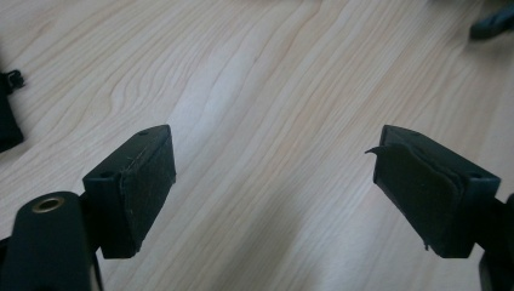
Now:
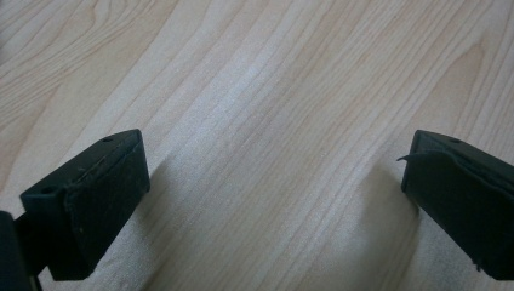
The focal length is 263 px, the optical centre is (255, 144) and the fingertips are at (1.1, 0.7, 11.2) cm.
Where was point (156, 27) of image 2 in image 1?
[164, 117]
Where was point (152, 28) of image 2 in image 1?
[160, 118]
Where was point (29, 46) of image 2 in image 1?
[56, 129]
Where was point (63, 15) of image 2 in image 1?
[84, 100]
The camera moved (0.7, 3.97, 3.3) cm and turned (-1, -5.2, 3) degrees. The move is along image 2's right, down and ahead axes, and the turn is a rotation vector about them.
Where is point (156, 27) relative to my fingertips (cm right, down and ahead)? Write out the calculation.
In image 1: (164, 117)
Lens distortion: small
With the camera's turn undone = (164, 117) rotated by (1, 5.2, -3) degrees = (188, 117)
Shift in y = 117 − 27 = 90 px
Pixels from centre = 117 − 144 = -27 px
Depth = (focal length × move down − pixels from centre × move ahead) ÷ shift = (263 × 3.97 − (-27) × 3.3) ÷ 90 = (1044.11 − (-89.1)) ÷ 90 = 1133.21 ÷ 90 = 12.6 cm
Right of the camera = (x − centre x) × depth ÷ focal length = (156 − 255) × 12.6 ÷ 263 = -4.7 cm
Down from the camera = (y − centre y) × depth ÷ focal length = (27 − 144) × 12.6 ÷ 263 = -5.6 cm
Offset = (right, down, depth) − fingertips = (-4.7, -5.6, 12.6) − (1.1, 0.7, 11.2) = (-5.8, -6.3, 1.4) cm
Between the fingers? no
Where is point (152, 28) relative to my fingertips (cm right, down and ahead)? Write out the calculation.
In image 1: (160, 118)
Lens distortion: small
With the camera's turn undone = (160, 118) rotated by (1, 5.2, -3) degrees = (185, 118)
Shift in y = 118 − 28 = 90 px
Pixels from centre = 118 − 144 = -26 px
Depth = (focal length × move down − pixels from centre × move ahead) ÷ shift = (263 × 3.97 − (-26) × 3.3) ÷ 90 = (1044.11 − (-85.8)) ÷ 90 = 1129.91 ÷ 90 = 12.6 cm
Right of the camera = (x − centre x) × depth ÷ focal length = (152 − 255) × 12.6 ÷ 263 = -4.9 cm
Down from the camera = (y − centre y) × depth ÷ focal length = (28 − 144) × 12.6 ÷ 263 = -5.6 cm
Offset = (right, down, depth) − fingertips = (-4.9, -5.6, 12.6) − (1.1, 0.7, 11.2) = (-6.0, -6.3, 1.4) cm
Between the fingers? no
